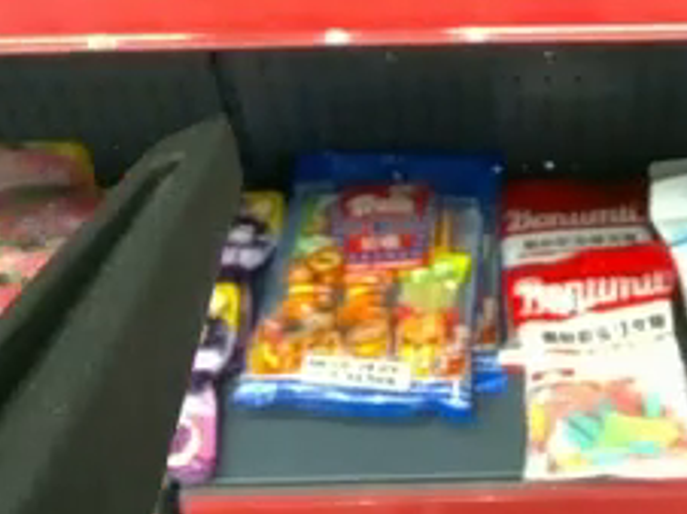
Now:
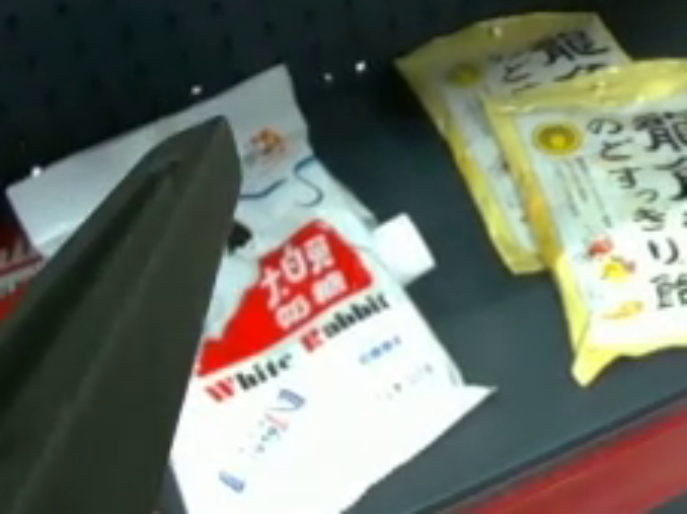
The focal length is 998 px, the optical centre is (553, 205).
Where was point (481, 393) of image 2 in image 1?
out of view
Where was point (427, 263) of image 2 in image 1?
out of view
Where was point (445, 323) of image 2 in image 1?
out of view
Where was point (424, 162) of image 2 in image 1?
out of view
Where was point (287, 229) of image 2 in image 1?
out of view
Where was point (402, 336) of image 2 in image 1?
out of view
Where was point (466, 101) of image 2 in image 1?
out of view
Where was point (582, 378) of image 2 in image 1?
out of view
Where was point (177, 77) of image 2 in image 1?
out of view
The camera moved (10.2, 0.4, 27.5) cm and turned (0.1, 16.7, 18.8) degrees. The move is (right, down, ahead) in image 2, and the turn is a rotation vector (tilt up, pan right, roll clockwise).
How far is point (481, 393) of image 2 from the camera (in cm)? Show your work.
Same point in image 1: out of view, so can't triangulate
Depth by eye ≈ 45.2 cm
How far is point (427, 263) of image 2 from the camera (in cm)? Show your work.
Same point in image 1: out of view, so can't triangulate
Depth by eye ≈ 49.6 cm
